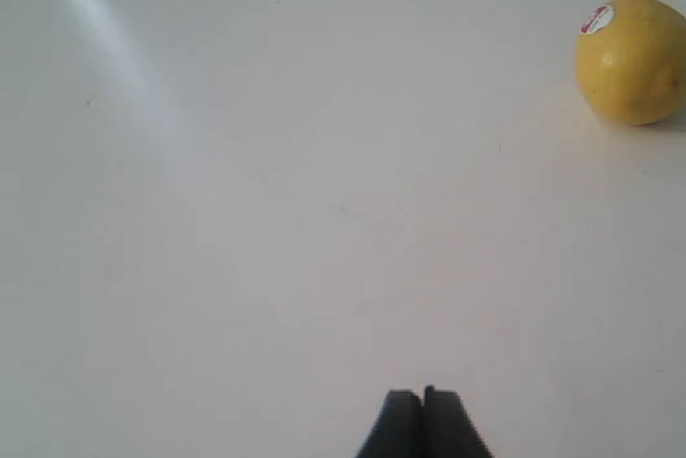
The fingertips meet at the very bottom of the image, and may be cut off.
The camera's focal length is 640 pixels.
According to the wrist camera, the lemon sits relative to the claw's center line at 6.2 centimeters up.
Getting the TCP in line with the red-and-white sticker takes 8.7 centimeters right and 7.5 centimeters up.
The side of the gripper that the lemon is on is the right.
From the viewpoint of this photo, the lemon is 28.8 centimeters away.
Counting only the direction the gripper points, the red-and-white sticker is ahead of the jaw tips by 22.5 centimeters.
